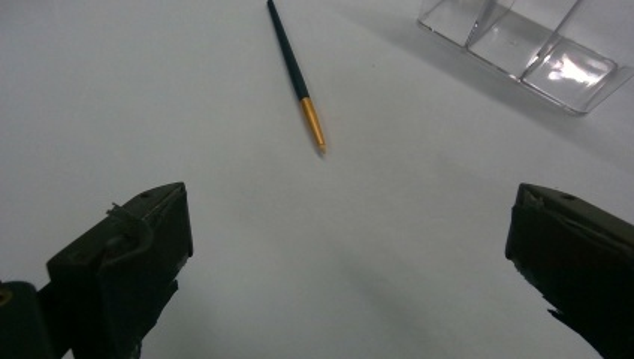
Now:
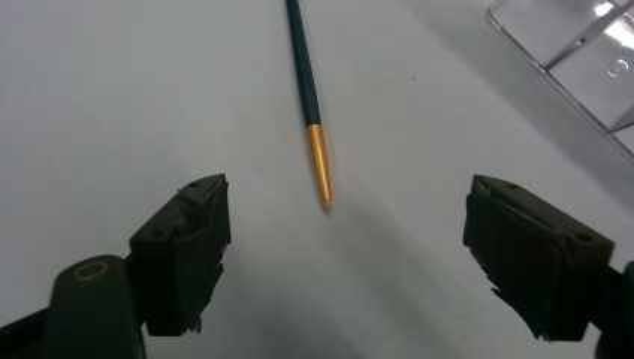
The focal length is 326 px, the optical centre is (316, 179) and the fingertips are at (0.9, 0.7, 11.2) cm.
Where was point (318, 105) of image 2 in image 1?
[305, 84]
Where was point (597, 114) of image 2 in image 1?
[509, 70]
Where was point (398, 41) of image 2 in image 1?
[358, 44]
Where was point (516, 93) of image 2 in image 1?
[449, 66]
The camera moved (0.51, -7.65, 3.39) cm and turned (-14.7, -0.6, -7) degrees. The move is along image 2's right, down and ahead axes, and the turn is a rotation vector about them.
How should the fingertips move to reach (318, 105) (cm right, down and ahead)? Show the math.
Same point in image 1: (305, 84)
Lens distortion: small
With the camera's turn undone = (305, 84) rotated by (14.7, 0.6, 7) degrees = (326, -17)
Disparity in y = -17 - 105 = -122 px
Pixels from centre = -17 - 179 = -196 px
Depth = (focal length * move down - pixels from centre * move ahead) / disparity = (326 * (-7.65) - (-196) * 3.39) / (-122) = (-2493.9 - (-664.44)) / (-122) = -1829.46 / (-122) = 15.0 cm
Right of the camera = (x - centre x) * depth / focal length = (318 - 316) * 15.0 / 326 = 0.1 cm
Down from the camera = (y - centre y) * depth / focal length = (105 - 179) * 15.0 / 326 = -3.4 cm
Offset = (right, down, depth) - fingertips = (0.1, -3.4, 15.0) - (0.9, 0.7, 11.2) = (-0.8, -4.1, 3.8) cm
Is that point where the fingertips would close? no
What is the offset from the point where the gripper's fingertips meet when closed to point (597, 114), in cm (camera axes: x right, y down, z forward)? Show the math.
Same point in image 1: (509, 70)
Lens distortion: small
With the camera's turn undone = (509, 70) rotated by (14.7, 0.6, 7) degrees = (557, -6)
Disparity in y = -6 - 114 = -120 px
Pixels from centre = -6 - 179 = -185 px
Depth = (focal length * move down - pixels from centre * move ahead) / disparity = (326 * (-7.65) - (-185) * 3.39) / (-120) = (-2493.9 - (-627.15)) / (-120) = -1866.75 / (-120) = 15.6 cm
Right of the camera = (x - centre x) * depth / focal length = (597 - 316) * 15.6 / 326 = 13.4 cm
Down from the camera = (y - centre y) * depth / focal length = (114 - 179) * 15.6 / 326 = -3.1 cm
Offset = (right, down, depth) - fingertips = (13.4, -3.1, 15.6) - (0.9, 0.7, 11.2) = (12.5, -3.8, 4.4) cm
Is that point where the fingertips would close? no
